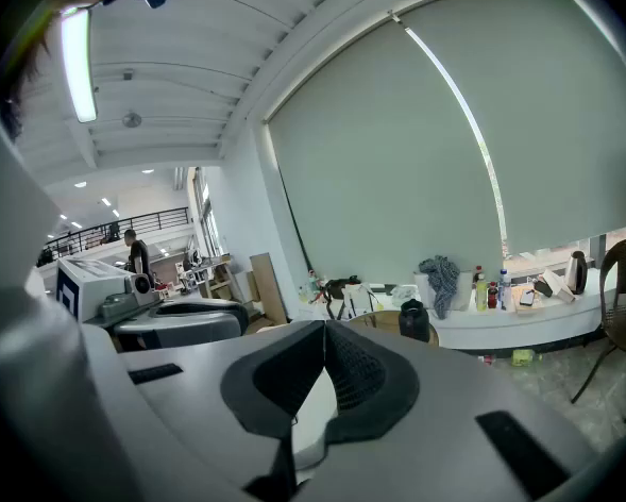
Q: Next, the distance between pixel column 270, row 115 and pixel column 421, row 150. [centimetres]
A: Approximately 172.7 cm.
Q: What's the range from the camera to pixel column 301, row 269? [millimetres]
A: 1779 mm, roughly.
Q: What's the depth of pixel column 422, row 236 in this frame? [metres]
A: Pixel column 422, row 236 sits about 0.914 m away.
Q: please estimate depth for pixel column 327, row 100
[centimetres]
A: 106.1 cm or so.
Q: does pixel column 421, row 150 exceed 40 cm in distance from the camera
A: Yes
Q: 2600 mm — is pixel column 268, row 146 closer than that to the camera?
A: Yes
